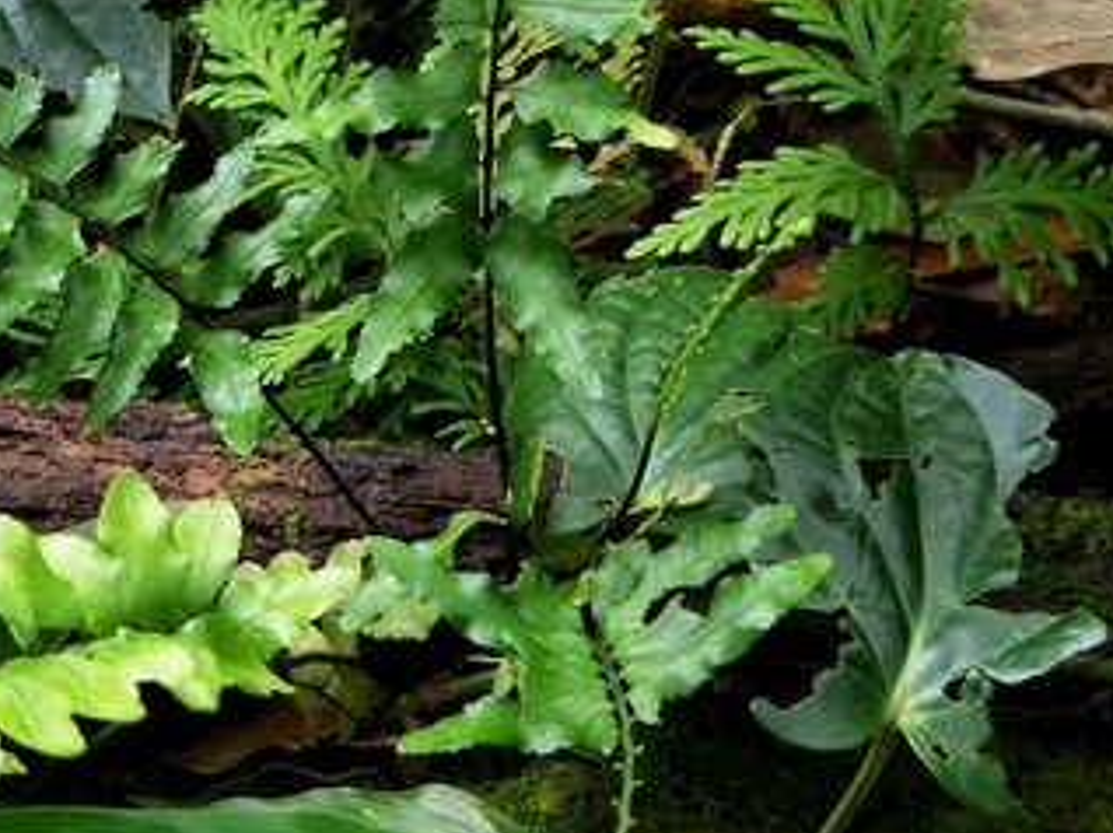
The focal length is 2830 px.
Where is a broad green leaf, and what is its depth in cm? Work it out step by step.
Position in the image: (915, 551)
Edges: (887, 358), (960, 803)
Span in pixels = √((960 - 887)² + (803 - 358)²) = 451 px
True span ≈ 14.2 cm
Depth = focal length · true span / span in pixels = 2830 · 14.2 / 451 = 89.1 cm
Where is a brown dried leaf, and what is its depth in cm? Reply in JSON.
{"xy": [1051, 5], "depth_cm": 114.9}
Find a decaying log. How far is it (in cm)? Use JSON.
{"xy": [71, 474], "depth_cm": 99.7}
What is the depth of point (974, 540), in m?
0.889
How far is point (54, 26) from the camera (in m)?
1.106
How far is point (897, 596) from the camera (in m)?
0.886
